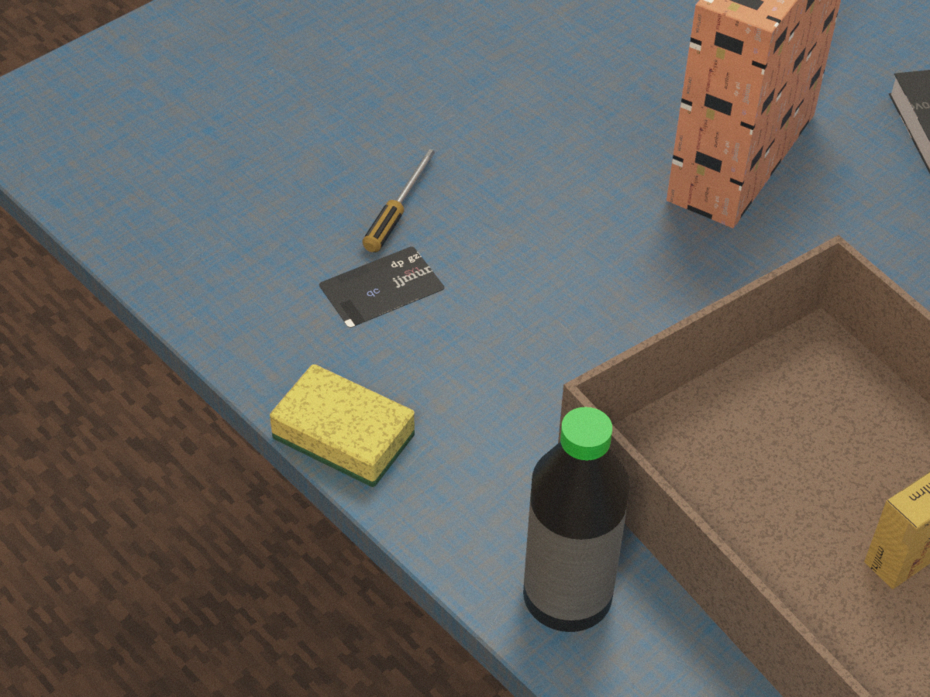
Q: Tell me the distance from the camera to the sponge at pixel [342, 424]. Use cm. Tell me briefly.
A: 115 centimeters, roughly.
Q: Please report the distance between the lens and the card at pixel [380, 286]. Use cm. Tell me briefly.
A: I'd estimate 128 centimeters.
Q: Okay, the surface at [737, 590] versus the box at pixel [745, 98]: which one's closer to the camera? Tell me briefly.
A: the surface at [737, 590]
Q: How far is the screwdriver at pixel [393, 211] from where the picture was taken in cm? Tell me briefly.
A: Around 131 centimeters.
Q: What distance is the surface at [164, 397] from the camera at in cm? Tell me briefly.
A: Somewhere near 223 centimeters.
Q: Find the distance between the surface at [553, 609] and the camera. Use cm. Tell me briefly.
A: Approximately 106 centimeters.
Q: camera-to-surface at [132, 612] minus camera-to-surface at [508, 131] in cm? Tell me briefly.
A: By about 60 centimeters.
